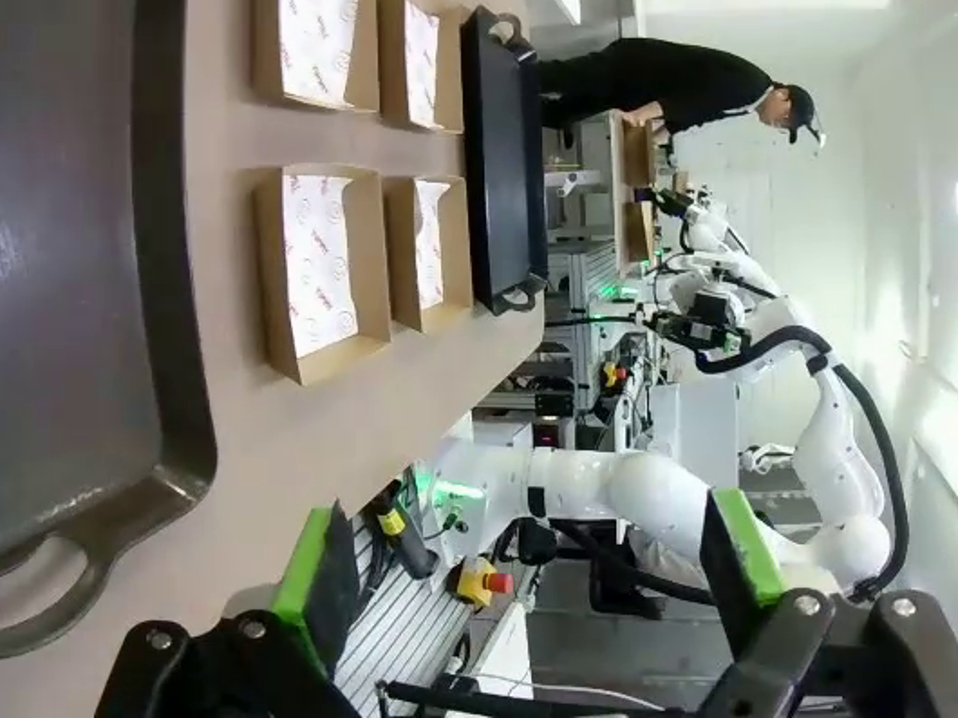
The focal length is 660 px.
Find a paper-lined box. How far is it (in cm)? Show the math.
Pixel: (317, 210)
Endpoints: (317, 165), (330, 375)
Size in pixels = √((330 − 317)² + (375 − 165)²) = 210 px
Actual size ≈ 15.5 cm
Distance from the camera = focal length × actual size ÷ size in pixels = 660 × 15.5 ÷ 210 = 48.7 cm
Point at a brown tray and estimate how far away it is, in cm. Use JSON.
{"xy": [96, 438], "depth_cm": 26.8}
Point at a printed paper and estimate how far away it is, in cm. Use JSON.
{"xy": [322, 306], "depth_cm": 48.5}
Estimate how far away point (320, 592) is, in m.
0.104
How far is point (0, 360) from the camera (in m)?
0.214
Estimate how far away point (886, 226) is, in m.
4.061
